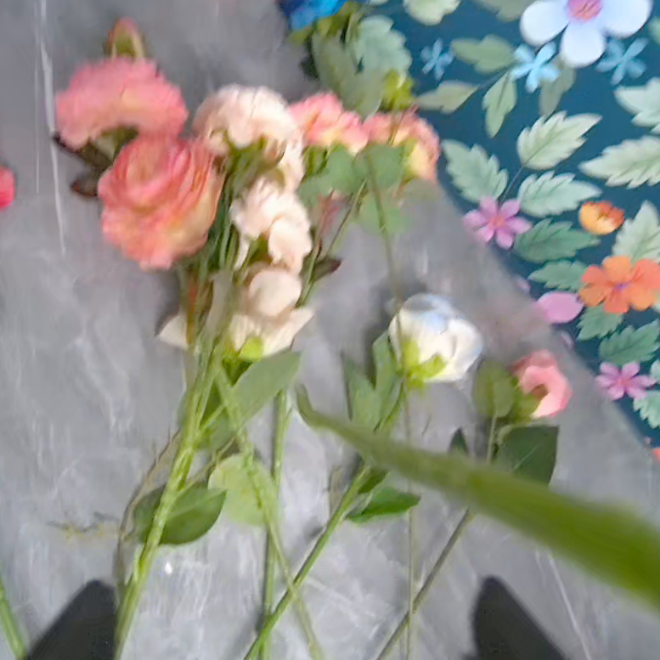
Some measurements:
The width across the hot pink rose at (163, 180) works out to 6.4cm.
